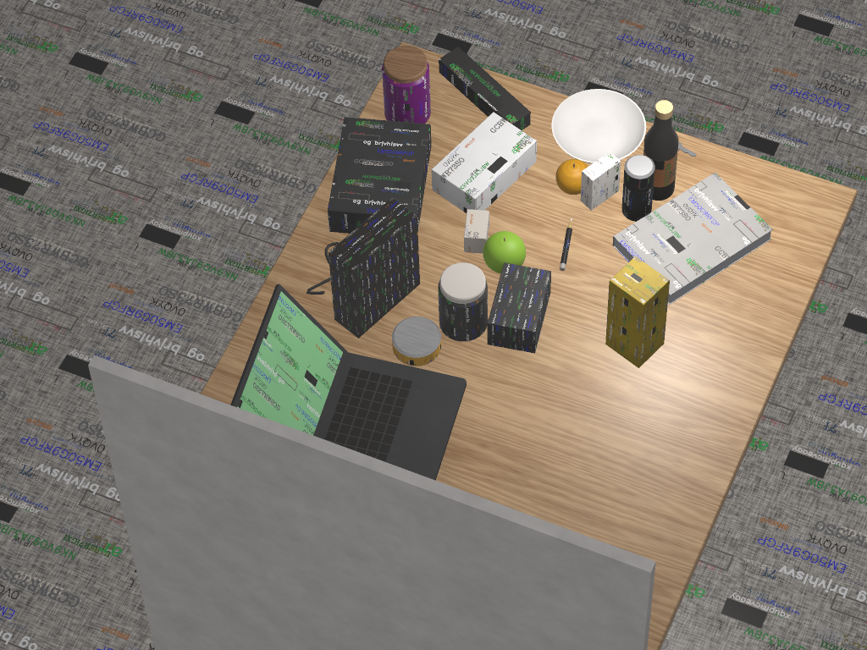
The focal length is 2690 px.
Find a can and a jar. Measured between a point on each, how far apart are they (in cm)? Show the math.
Can: at (416, 341), depth ≈ 460.4 cm
Jar: at (406, 85), depth ≈ 479.3 cm
Offset across the image ≈ 45.6 cm
Depth offset = 479.3 − 460.4 = 18.9 cm
Distance = √(offset across the image² + depth offset²) = √(45.6² + 18.9²) = 49.4 cm
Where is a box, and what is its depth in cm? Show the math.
Location: (374, 267)
Opposite edges: (333, 304), (417, 230)
Apparent span = √((417 − 333)² + (304 − 230)²) = 112 px
Actual span ≈ 19.6 cm
Distance = focal length × actual span ÷ apparent span = 2690 × 19.6 ÷ 112 = 470.8 cm
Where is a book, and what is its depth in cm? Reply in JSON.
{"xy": [694, 235], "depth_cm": 472.1}
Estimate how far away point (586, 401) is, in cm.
457.0
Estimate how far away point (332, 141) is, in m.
5.875
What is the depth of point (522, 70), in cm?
597.5
